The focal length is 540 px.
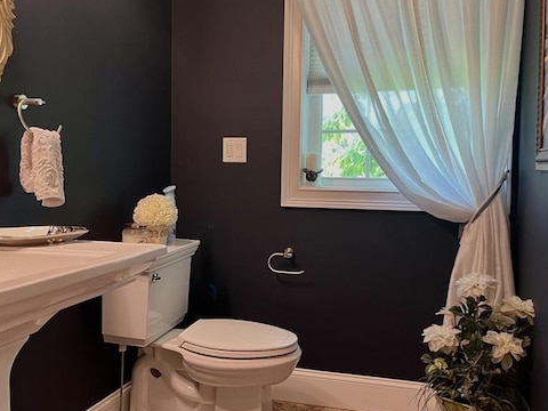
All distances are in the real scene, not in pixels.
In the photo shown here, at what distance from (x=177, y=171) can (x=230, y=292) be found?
0.66m

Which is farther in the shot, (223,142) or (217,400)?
(223,142)

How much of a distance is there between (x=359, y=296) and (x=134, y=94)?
136cm

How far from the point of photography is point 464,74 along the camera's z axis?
2196 millimetres

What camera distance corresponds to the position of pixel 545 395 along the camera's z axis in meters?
1.66

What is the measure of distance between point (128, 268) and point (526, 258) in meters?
1.45

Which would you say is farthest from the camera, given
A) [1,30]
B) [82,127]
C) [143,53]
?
[143,53]

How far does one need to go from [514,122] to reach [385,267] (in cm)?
82

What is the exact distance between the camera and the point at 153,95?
2.51 metres

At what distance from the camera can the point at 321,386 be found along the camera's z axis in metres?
2.53

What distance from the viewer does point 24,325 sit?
3.63ft

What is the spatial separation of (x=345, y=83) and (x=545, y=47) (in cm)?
82

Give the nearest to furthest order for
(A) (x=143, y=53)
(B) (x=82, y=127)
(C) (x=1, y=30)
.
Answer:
(C) (x=1, y=30)
(B) (x=82, y=127)
(A) (x=143, y=53)

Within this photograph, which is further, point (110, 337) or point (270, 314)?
point (270, 314)

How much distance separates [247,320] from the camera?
2.62 meters

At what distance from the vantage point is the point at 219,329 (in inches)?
83.4

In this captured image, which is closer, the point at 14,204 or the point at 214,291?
the point at 14,204

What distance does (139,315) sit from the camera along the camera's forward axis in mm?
2028

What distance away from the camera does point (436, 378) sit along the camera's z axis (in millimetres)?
2032

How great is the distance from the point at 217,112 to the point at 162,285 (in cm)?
92

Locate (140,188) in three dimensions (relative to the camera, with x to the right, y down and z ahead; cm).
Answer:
(-61, -8, 243)

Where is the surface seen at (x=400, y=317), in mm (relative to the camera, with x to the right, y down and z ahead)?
(570, 508, 2437)

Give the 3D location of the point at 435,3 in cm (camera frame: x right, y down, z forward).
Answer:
(66, -83, 219)
